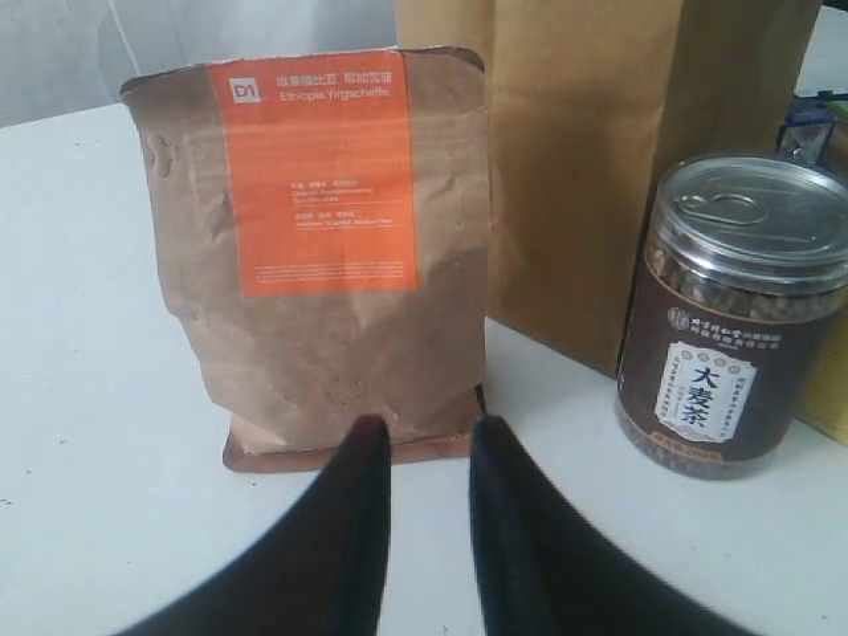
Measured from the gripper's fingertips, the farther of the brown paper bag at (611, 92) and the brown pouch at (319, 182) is the brown paper bag.
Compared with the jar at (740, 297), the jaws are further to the left in the image.
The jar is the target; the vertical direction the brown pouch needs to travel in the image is down.
